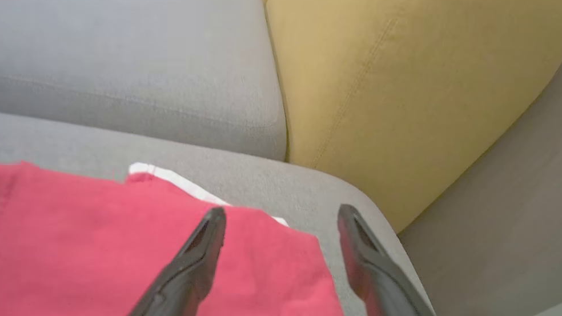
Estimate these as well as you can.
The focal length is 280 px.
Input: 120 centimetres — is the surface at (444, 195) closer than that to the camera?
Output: yes
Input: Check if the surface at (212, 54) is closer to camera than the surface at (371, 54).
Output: no
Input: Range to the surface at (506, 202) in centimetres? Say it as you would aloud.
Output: forty-four centimetres
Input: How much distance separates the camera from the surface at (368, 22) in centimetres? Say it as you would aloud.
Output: thirty-nine centimetres
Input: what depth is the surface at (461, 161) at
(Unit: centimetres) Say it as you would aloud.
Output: forty-six centimetres
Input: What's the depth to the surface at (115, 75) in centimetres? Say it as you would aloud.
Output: forty-three centimetres
